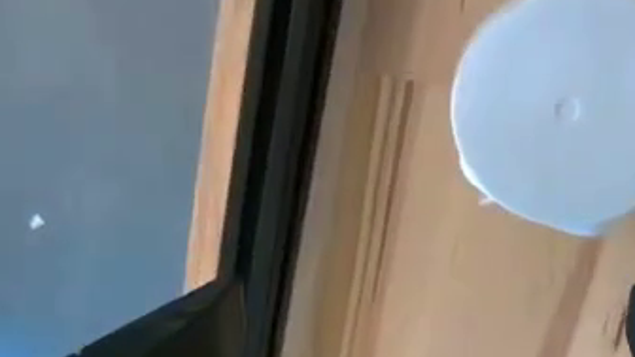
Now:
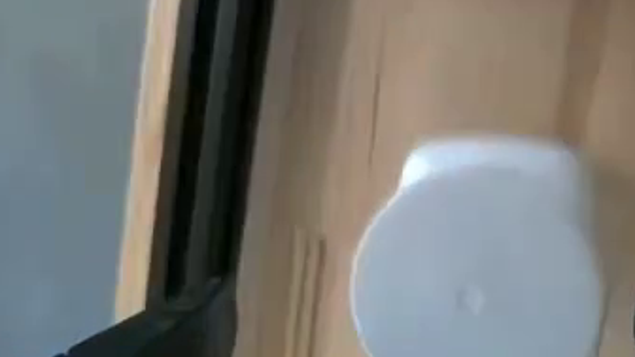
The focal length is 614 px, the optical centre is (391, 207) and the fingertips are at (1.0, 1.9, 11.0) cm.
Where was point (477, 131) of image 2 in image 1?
out of view
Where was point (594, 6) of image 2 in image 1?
out of view
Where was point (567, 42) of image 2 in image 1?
out of view
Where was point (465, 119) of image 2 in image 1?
out of view
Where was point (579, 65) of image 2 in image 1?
out of view
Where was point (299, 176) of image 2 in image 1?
[389, 20]
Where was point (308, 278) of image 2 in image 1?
[394, 118]
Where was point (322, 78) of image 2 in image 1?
out of view
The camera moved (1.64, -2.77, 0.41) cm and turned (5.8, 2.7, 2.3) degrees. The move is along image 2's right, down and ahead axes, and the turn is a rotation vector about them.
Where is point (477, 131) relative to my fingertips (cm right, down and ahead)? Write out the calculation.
Same point in image 1: out of view, so can't triangulate
Depth ≈ 17.0 cm
Right of the camera = (x - centre x) · depth / focal length = (477 - 391) · 17.0 / 614 = 2.4 cm
Down from the camera = (y - centre y) · depth / focal length = (131 - 207) · 17.0 / 614 = -2.1 cm
From the fingertips = (right, down, depth) - fingertips = (2.4, -2.1, 17.0) - (1.0, 1.9, 11.0) = (1.4, -4.0, 6.0) cm
Between the fingers? no
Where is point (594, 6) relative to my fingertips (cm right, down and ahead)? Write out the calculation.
Same point in image 1: out of view, so can't triangulate
Depth ≈ 15.9 cm
Right of the camera = (x - centre x) · depth / focal length = (594 - 391) · 15.9 / 614 = 5.3 cm
Down from the camera = (y - centre y) · depth / focal length = (6 - 207) · 15.9 / 614 = -5.2 cm
From the fingertips = (right, down, depth) - fingertips = (5.3, -5.2, 15.9) - (1.0, 1.9, 11.0) = (4.3, -7.1, 4.9) cm
Between the fingers? no
